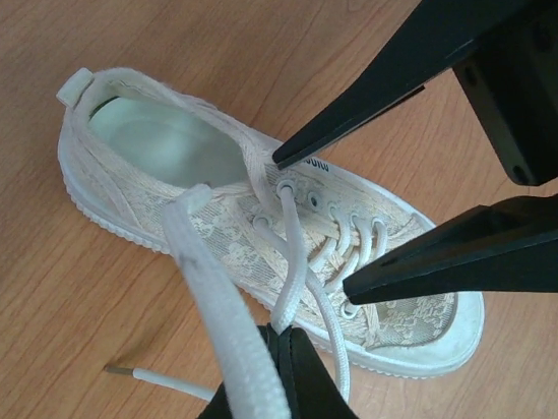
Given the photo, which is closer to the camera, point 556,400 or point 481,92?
point 481,92

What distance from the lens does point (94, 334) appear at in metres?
0.210

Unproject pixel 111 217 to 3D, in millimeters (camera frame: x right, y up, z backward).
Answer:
(-78, -4, -183)

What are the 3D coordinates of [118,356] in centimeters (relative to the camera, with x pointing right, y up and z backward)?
(-8.6, -7.9, -21.1)

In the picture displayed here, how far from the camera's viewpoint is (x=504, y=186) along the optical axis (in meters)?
0.297

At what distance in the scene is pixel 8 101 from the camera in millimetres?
220

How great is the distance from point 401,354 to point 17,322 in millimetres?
198

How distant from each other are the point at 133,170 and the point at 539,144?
147 millimetres

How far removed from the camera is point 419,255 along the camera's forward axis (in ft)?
0.401

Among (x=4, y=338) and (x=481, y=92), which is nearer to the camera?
(x=481, y=92)

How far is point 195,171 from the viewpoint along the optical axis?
194mm

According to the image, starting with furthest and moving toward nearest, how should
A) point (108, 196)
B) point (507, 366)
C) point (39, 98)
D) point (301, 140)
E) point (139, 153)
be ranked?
point (507, 366) → point (39, 98) → point (139, 153) → point (108, 196) → point (301, 140)

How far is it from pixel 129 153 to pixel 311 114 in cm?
12.6

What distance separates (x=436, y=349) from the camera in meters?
0.204

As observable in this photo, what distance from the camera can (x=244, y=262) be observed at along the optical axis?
0.179 metres

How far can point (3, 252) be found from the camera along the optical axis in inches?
8.12

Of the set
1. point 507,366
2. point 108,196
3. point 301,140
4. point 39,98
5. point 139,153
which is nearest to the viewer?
point 301,140

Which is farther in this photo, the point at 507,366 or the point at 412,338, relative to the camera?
the point at 507,366

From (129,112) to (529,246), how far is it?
6.81 inches

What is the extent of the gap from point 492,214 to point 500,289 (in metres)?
0.033

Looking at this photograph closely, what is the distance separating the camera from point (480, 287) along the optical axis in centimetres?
10.9

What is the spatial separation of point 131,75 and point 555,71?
5.52 inches

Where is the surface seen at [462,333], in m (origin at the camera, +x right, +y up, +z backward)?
(0.096, -0.065, -0.208)
